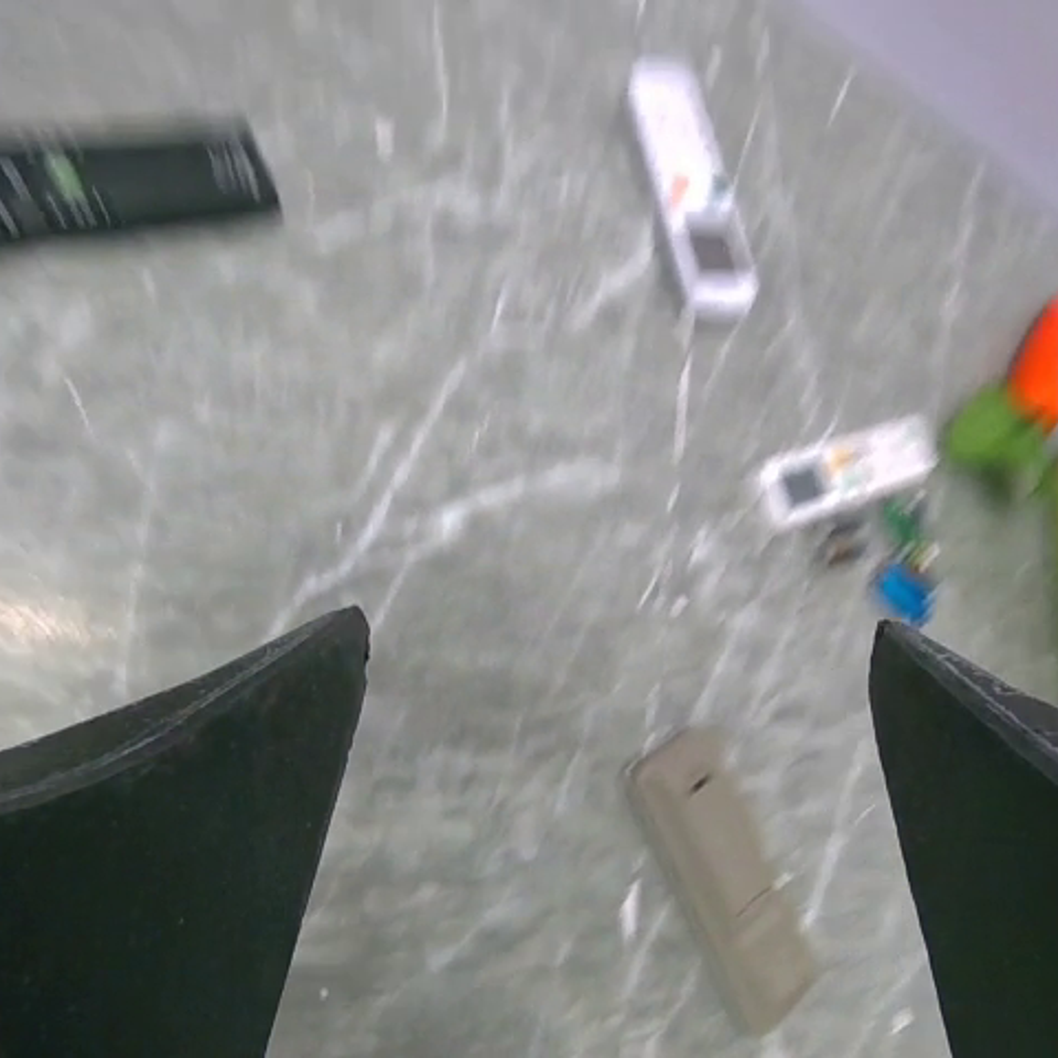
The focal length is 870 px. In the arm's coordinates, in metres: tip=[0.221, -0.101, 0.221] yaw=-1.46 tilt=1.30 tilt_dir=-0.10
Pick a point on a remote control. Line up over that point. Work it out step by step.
Remote control: pixel (818, 483)
Spot straight below the gripper: (290, 740)
Offset right in the image ≈ 0.250 m
Offset up in the image ≈ 0.154 m
Image right, in the arm's axes = (cos(yaw), sin(yaw)) = (cos(-1.46), sin(-1.46)) = (0.111, -0.994)
Image up, in the arm's axes = (-sin(yaw), cos(yaw)) = (0.994, 0.111)
Move = offset right * image right + offset up * image up = 0.250 * (0.111, -0.994) + 0.154 * (0.994, 0.111) = (0.181, -0.231) m
Target = tip + move = (0.221, -0.101) + (0.181, -0.231) = (0.402, -0.332) m
Distance to move = sqrt(0.181^2 + (-0.231)^2) = 0.293 m
Lined up to begin with (within 0.02 m)? 0.293 >= 0.02, so no
